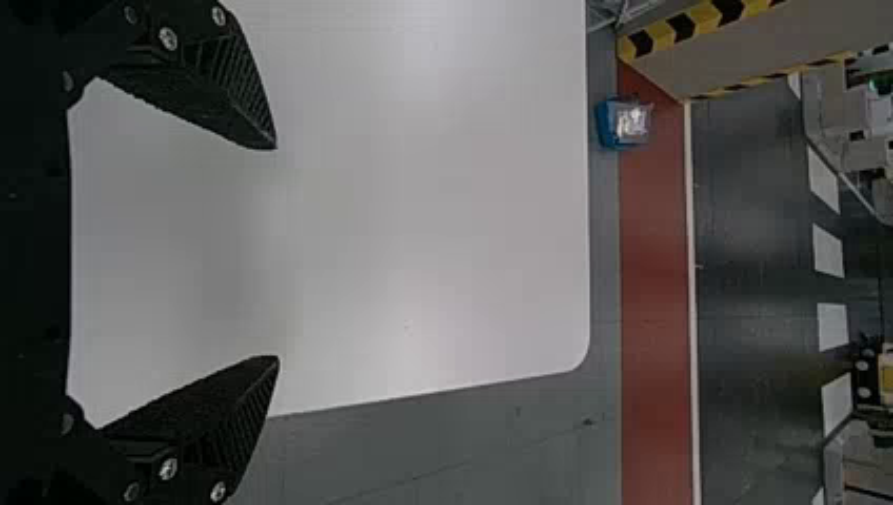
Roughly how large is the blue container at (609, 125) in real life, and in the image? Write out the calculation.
Actual span ≈ 20.3 cm
Edges: (624, 99), (624, 146)
Span in pixels = 146 − 99 = 47 px
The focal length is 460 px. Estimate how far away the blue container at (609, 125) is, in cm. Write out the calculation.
Distance from the camera = focal length × actual span ÷ span in pixels = 460 × 20.3 ÷ 47 = 198.7 cm
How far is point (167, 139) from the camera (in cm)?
23.3
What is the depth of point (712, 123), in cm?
319.8
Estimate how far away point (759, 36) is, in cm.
206.3
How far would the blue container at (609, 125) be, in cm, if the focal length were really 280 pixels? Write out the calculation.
Distance from the camera = focal length × actual span ÷ span in pixels = 280 × 20.3 ÷ 47 = 120.9 cm
